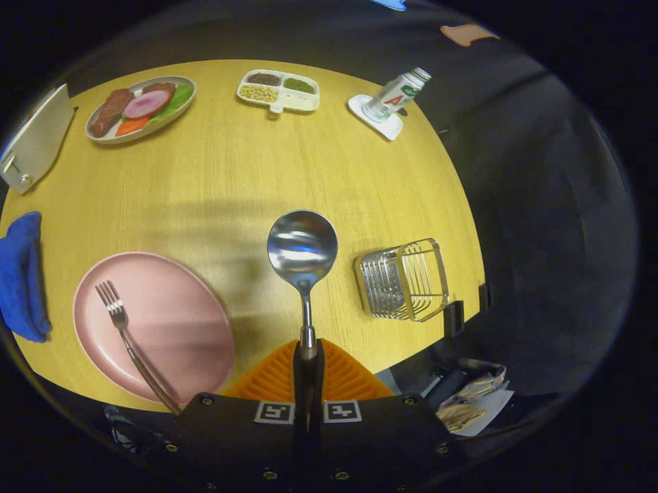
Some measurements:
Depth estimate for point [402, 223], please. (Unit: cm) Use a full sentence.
From the lens, point [402, 223] is about 38.9 cm away.
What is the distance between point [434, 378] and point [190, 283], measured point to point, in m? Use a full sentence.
A string stretched from point [434, 378] to point [190, 283] would measure 1.911 m.
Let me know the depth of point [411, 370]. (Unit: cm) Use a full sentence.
From the lens, point [411, 370] is about 121.5 cm away.
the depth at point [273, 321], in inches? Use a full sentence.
Measured from the camera, point [273, 321] is 9.9 in away.
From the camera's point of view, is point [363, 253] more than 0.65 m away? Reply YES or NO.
NO.
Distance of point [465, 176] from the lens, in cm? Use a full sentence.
From the lens, point [465, 176] is about 66.9 cm away.
